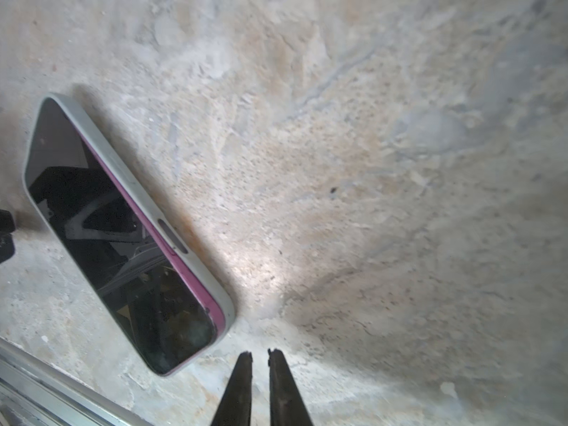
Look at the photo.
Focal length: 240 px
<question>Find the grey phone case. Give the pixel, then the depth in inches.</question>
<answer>(203, 273), 4.5 inches</answer>
